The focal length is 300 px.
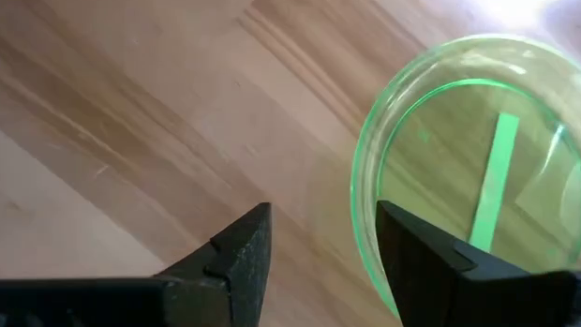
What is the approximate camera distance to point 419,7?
16.2 cm

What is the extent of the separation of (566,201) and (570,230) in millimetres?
15

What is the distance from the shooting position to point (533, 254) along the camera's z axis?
15.6 centimetres

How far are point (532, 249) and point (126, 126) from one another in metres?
0.213

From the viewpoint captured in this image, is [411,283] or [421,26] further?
[421,26]

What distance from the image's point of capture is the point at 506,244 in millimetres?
155

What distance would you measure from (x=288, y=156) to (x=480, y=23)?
0.130 metres

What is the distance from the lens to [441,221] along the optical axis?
5.98 inches

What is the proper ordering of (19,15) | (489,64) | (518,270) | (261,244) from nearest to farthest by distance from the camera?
(518,270), (261,244), (19,15), (489,64)

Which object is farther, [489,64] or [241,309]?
[489,64]

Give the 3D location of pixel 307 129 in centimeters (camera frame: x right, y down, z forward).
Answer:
(0.9, -1.7, 15.1)

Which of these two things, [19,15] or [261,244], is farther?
[19,15]

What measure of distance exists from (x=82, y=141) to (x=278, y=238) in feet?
0.326

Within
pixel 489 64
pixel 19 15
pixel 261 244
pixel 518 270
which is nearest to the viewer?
pixel 518 270

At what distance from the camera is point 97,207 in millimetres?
137

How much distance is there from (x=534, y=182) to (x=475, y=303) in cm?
14.3

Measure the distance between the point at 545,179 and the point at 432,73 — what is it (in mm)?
84

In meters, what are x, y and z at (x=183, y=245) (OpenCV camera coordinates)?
(-0.049, 0.038, 0.140)

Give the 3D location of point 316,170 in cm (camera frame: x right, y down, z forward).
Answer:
(1.3, 0.4, 14.9)

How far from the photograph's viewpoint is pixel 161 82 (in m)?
0.145

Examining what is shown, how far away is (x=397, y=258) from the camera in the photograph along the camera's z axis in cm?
8.7

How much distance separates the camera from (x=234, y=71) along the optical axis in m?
0.149

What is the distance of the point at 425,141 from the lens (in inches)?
6.13
